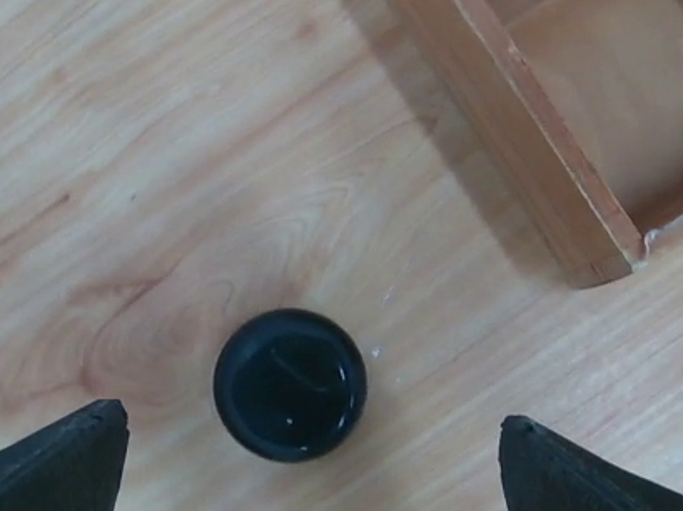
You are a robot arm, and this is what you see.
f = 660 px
To grasp the wooden compartment tray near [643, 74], the jaws have to slide right.
Moving straight along its axis, the tool tip reaches the level of the wooden compartment tray after 121 millimetres.
